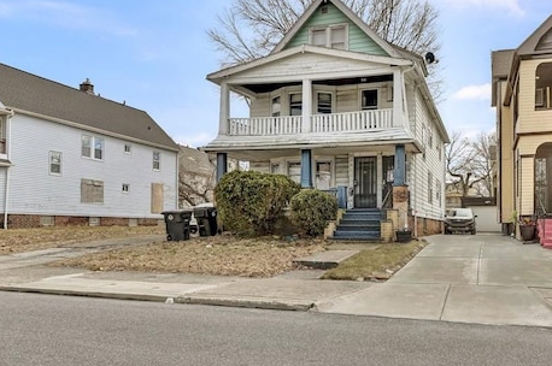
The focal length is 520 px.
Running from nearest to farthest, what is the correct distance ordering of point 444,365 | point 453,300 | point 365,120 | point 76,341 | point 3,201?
point 444,365
point 76,341
point 453,300
point 365,120
point 3,201

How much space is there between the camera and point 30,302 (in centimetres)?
856

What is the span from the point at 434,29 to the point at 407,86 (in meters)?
14.5

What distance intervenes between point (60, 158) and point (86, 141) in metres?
2.13

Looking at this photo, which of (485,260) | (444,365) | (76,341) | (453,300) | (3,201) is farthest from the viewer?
(3,201)

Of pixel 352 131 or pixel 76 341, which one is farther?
pixel 352 131

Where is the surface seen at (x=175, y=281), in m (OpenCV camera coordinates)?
(-1.95, 1.91, 10.48)

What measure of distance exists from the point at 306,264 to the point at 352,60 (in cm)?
908

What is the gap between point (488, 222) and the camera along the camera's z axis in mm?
33524

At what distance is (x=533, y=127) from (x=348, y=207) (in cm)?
703

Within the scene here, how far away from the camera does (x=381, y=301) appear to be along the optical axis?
807 centimetres

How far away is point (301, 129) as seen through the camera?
18968 millimetres

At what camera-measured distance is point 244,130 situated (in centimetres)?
2010

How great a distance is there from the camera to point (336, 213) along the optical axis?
1709 cm

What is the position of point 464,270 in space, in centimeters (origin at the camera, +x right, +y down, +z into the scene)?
(397, 184, 1080)

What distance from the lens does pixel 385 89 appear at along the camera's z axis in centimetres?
1980

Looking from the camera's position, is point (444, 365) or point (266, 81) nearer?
point (444, 365)

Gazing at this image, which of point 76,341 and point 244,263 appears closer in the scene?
point 76,341

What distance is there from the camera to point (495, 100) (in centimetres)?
2683

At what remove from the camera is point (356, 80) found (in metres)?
19.5

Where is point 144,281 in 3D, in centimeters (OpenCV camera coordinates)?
(-256, 191, 1052)

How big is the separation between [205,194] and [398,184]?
32.6m

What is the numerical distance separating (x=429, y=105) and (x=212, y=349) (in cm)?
1956
